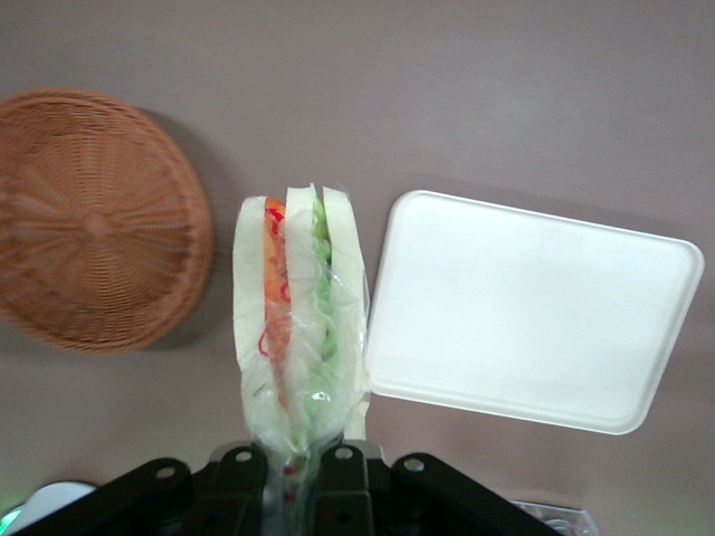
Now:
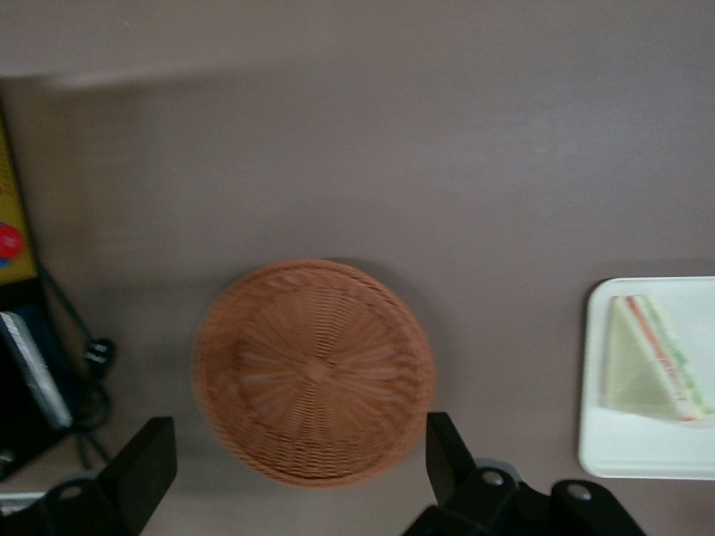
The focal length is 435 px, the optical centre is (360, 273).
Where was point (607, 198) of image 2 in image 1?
[431, 102]
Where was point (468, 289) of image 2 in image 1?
[275, 173]
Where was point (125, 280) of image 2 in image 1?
out of view
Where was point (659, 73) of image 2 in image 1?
out of view
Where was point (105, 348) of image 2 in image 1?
out of view
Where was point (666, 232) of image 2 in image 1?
[483, 153]
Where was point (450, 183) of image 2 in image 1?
[272, 49]
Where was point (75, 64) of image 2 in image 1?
out of view
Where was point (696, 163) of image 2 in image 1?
[523, 85]
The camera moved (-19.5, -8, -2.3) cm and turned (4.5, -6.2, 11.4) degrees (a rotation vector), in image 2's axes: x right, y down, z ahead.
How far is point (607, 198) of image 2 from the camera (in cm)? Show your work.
In image 1: (431, 102)
Lens distortion: small
Without the rotation = (431, 102) rotated by (-4.5, 6.2, -11.4) degrees = (445, 122)
Shift in x = 445 - 607 = -162 px
Pixels from centre = 445 - 360 = 85 px
Depth = (focal length * move right - pixels from centre * move ahead) / shift = (435 * (-19.5) - 85 * (-2.3)) / (-162) = (-8482.5 - (-195.5)) / (-162) = -8287 / (-162) = 51.2 cm
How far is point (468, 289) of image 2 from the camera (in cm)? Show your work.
In image 1: (275, 173)
Lens distortion: small
Without the rotation = (275, 173) rotated by (-4.5, 6.2, -11.4) degrees = (309, 223)
Shift in x = 309 - 468 = -159 px
Pixels from centre = 309 - 360 = -51 px
Depth = (focal length * move right - pixels from centre * move ahead) / shift = (435 * (-19.5) - (-51) * (-2.3)) / (-159) = (-8482.5 - 117.3) / (-159) = -8599.8 / (-159) = 54.1 cm
